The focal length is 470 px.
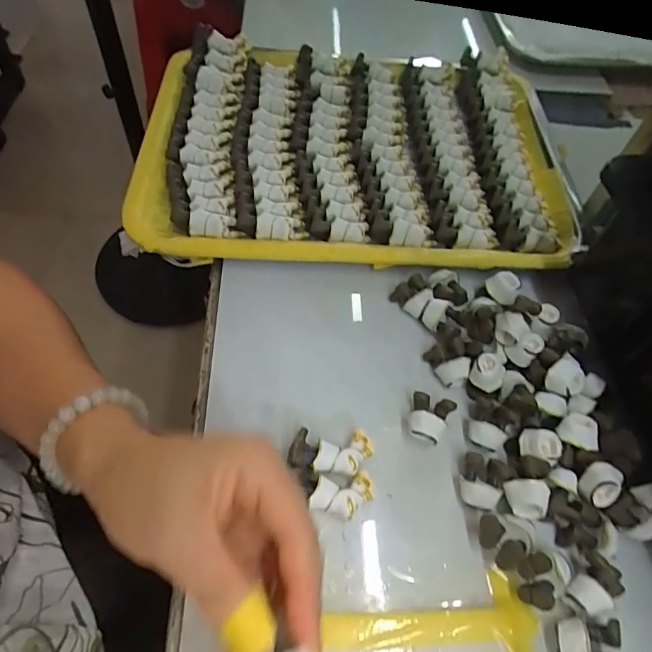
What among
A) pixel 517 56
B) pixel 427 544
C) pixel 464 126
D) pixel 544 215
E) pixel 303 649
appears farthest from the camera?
pixel 517 56

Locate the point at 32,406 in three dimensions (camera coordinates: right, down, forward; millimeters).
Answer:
(-166, 46, 265)

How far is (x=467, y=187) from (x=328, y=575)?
0.29 meters

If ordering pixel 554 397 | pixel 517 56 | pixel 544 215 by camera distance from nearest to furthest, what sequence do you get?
1. pixel 554 397
2. pixel 544 215
3. pixel 517 56

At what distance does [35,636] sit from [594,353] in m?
0.36

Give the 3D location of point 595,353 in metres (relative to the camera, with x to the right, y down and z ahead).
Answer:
(0.170, 0.018, 0.294)

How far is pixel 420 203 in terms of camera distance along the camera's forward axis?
1.209 ft

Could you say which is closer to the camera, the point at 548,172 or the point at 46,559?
the point at 46,559

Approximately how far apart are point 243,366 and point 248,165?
168 mm

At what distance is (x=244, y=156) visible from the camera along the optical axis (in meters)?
0.38

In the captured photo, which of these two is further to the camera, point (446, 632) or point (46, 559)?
point (46, 559)

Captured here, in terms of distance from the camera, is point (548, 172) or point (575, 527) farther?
point (548, 172)

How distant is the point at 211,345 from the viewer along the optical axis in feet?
1.04

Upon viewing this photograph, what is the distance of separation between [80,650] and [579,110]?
617 millimetres

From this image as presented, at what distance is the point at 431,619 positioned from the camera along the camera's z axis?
233 millimetres

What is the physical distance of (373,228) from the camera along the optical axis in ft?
1.11

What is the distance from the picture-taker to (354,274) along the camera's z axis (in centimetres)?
34.0

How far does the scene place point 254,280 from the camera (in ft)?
1.10

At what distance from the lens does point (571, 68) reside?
53.0 centimetres

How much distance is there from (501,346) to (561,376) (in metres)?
0.04

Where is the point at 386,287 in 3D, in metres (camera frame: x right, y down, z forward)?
(0.044, -0.028, 0.338)

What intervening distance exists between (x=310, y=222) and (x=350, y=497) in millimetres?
196

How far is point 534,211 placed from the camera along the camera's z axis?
1.186 ft
